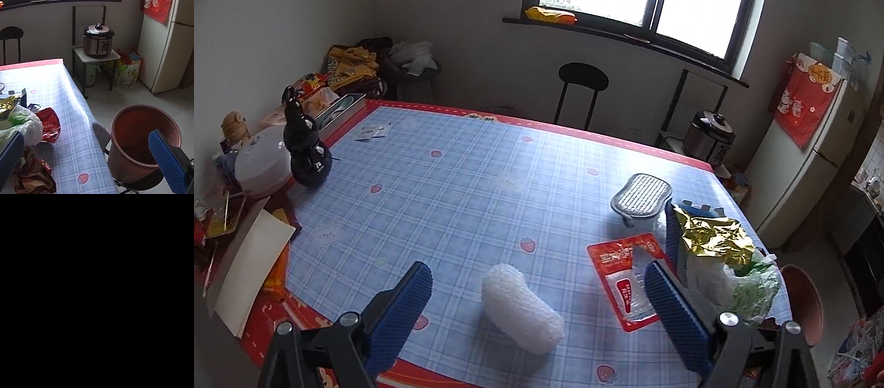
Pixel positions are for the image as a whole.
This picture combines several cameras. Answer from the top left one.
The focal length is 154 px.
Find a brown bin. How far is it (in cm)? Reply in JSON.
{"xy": [139, 141], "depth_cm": 62.9}
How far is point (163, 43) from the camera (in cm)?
135.8
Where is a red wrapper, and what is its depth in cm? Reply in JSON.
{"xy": [50, 123], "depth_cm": 39.3}
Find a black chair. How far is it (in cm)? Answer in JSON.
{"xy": [11, 33], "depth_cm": 116.2}
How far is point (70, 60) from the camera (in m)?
1.77
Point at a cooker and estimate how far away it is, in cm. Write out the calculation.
Pixel: (98, 41)
Opposite edges: (82, 38), (111, 43)
Size in pixels = sqrt((111 - 82)^2 + (43 - 38)^2) = 29 px
True size ≈ 26.4 cm
Depth = focal length * true size / size in pixels = 154 * 26.4 / 29 = 140.2 cm
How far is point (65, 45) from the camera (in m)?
1.63
